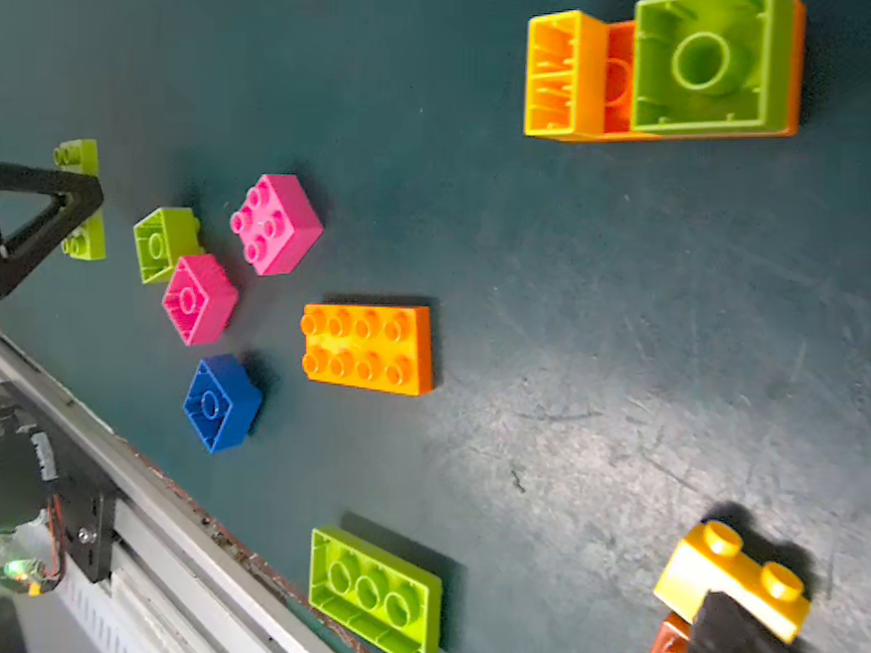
Question: How far is the orange brick at (369, 347) from the lime green brick at (168, 229)? Answer in centimetres. Roughly is fine. Leave out the unit.
Answer: 15

Question: how wide would u say the orange brick at (369, 347) is
Answer in centimetres. Roughly is fine. Leave out the unit.
Answer: 3

Question: If I'm looking through this camera, how far away is the orange brick at (369, 347)? Answer in centimetres. Roughly is fine. Leave out the unit.
Answer: 28

